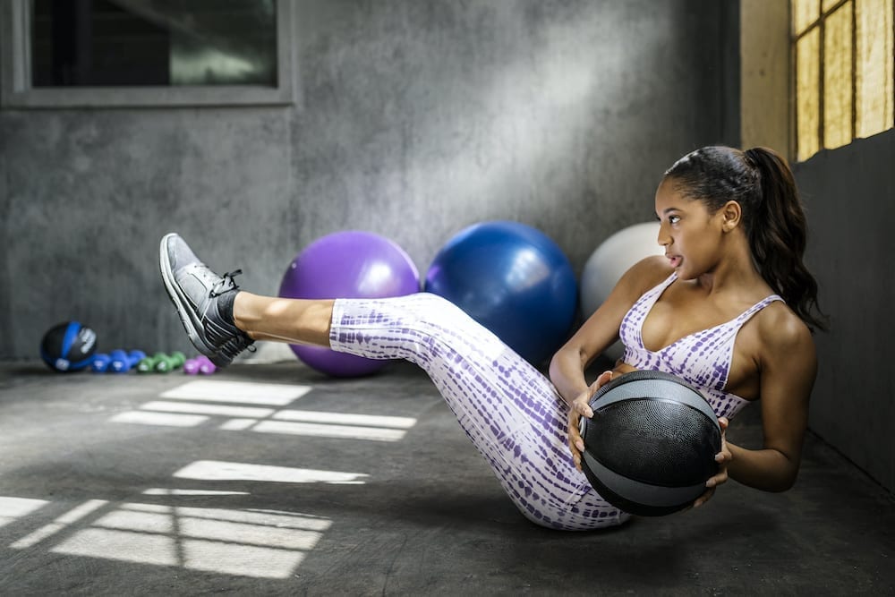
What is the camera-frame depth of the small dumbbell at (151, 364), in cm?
463.7
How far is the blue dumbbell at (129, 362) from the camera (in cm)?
465.2
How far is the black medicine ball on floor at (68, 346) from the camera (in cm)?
455.9
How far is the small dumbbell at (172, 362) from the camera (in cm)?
465.2
